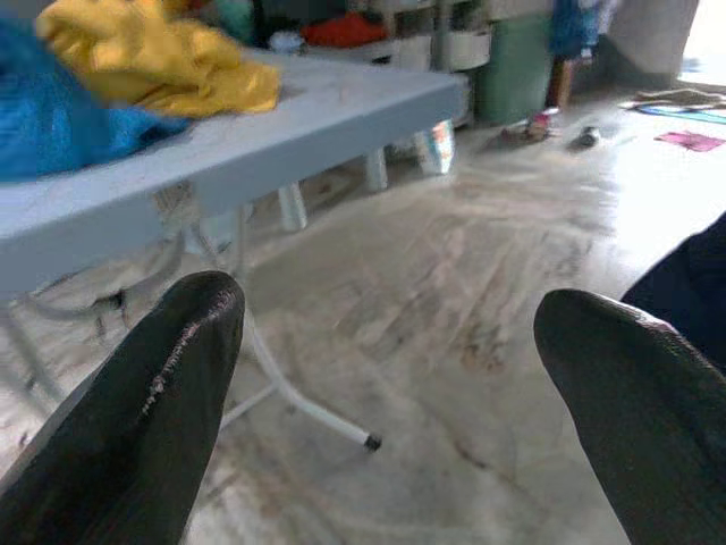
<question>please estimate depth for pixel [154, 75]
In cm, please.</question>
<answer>45.5 cm.</answer>
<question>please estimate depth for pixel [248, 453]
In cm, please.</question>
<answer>96.6 cm.</answer>
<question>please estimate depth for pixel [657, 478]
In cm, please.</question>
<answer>6.7 cm.</answer>
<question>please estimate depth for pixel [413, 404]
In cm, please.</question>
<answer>103.3 cm.</answer>
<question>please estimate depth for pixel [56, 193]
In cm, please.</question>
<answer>35.8 cm.</answer>
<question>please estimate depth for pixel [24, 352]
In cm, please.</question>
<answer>70.0 cm.</answer>
